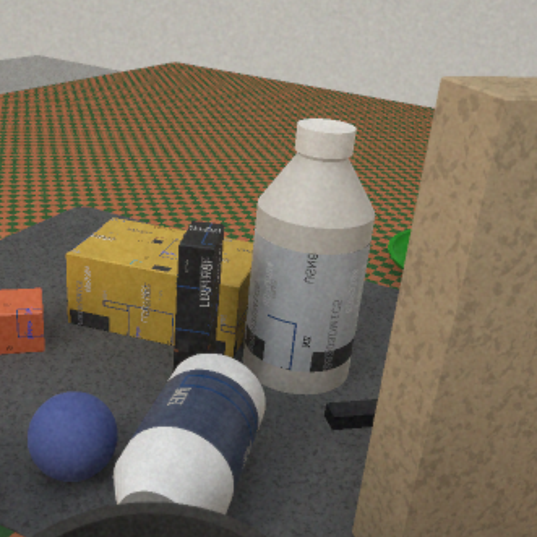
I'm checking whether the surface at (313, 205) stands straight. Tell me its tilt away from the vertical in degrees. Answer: 33
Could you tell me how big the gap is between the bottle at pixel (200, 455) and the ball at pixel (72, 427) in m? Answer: 0.010
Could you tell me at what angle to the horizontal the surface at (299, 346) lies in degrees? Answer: 90
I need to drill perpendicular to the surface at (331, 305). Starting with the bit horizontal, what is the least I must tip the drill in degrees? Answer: 0
